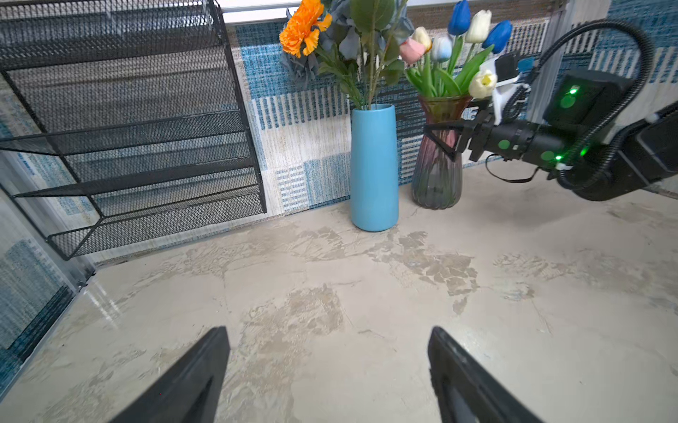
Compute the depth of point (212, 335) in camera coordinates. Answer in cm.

Looks like 8.7 centimetres.

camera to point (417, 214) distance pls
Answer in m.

I'd say 0.519 metres.

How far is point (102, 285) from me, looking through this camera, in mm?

Depth: 446 millimetres.

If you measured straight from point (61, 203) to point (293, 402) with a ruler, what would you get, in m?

Just about 0.555 metres.

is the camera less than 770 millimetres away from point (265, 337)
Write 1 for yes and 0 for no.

1

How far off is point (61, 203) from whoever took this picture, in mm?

That's 456 millimetres.

